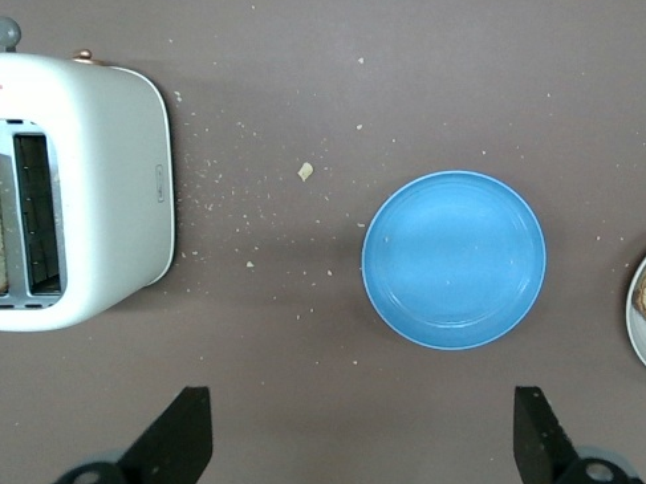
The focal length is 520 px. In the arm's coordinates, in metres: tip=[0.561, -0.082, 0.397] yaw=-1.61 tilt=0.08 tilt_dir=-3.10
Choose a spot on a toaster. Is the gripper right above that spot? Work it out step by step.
Toaster: pixel (106, 190)
Where the gripper would land: (385, 197)
Offset right in the picture ≈ -0.223 m
Offset up in the picture ≈ 0.034 m
Picture right, in the arm's axes = (cos(yaw), sin(yaw)) = (cos(-1.61), sin(-1.61)) = (-0.039, -0.999)
Picture up, in the arm's axes = (-sin(yaw), cos(yaw)) = (0.999, -0.039)
Move = offset right * picture right + offset up * picture up = -0.223 * (-0.039, -0.999) + 0.034 * (0.999, -0.039) = (0.043, 0.221) m
New position = tip + move = (0.561, -0.082) + (0.043, 0.221) = (0.604, 0.139) m
Length of the move = sqrt(0.043^2 + 0.221^2) = 0.225 m
Lined up (within 0.02 m)? 0.225 >= 0.02, so no
